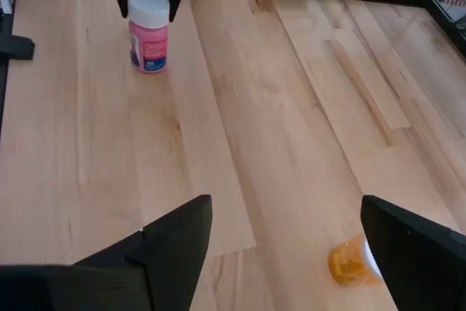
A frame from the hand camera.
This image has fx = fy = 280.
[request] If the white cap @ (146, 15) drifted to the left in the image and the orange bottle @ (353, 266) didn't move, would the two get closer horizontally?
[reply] No
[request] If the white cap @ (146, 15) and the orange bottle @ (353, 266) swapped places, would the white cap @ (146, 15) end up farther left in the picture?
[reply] No
